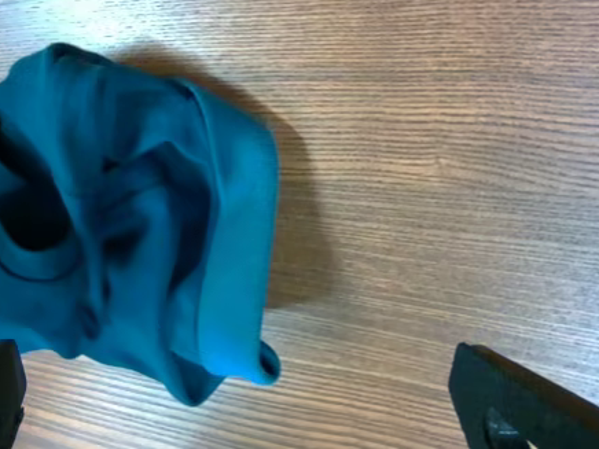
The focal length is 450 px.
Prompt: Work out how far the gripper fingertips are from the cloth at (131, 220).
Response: approximately 5.9 in

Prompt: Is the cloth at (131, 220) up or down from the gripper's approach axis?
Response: down

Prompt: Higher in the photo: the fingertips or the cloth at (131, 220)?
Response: the cloth at (131, 220)

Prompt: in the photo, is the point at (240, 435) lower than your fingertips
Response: yes

